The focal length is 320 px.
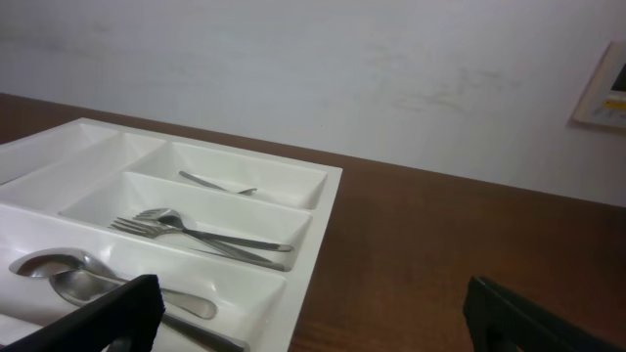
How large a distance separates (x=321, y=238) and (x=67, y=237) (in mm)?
243

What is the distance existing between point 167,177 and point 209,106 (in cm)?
23.0

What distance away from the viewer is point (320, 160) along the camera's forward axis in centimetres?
60.2

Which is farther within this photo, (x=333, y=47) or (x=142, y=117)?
(x=142, y=117)

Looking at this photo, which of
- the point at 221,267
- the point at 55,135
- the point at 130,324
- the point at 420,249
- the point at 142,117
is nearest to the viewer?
the point at 130,324

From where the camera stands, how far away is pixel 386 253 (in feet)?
1.266

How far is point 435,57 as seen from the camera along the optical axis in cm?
52.9

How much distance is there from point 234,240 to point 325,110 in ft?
1.080

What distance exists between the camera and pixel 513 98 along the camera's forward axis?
0.531 meters

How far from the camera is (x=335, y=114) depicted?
0.606 m

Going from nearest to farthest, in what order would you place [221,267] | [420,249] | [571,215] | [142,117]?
[221,267] < [420,249] < [571,215] < [142,117]

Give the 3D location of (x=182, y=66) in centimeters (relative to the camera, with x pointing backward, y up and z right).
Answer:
(-62.0, 21.4, -25.0)

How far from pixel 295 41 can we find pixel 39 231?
0.456 metres

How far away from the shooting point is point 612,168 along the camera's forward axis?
0.546 meters

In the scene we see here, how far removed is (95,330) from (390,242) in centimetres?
37.3

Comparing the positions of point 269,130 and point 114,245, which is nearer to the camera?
point 114,245

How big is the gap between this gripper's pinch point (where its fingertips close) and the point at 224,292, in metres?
0.218

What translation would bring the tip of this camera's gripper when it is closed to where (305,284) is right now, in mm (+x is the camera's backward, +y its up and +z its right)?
(-167, -55, -3)

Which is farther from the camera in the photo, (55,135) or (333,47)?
(333,47)

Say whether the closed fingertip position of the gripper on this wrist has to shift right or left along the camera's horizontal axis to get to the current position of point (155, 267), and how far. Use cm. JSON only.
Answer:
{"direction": "left", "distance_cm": 14.3}

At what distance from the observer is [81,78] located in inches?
26.55

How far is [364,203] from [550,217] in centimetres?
31.1

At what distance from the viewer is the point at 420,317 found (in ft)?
1.003

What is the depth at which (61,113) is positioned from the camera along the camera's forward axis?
0.656m

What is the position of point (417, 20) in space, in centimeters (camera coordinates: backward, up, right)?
(-51.2, 25.1, 17.4)

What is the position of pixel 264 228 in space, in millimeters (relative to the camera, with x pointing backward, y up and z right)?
(-378, -64, -54)

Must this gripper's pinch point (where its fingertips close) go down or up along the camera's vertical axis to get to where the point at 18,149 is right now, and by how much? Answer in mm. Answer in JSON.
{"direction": "up", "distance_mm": 69}
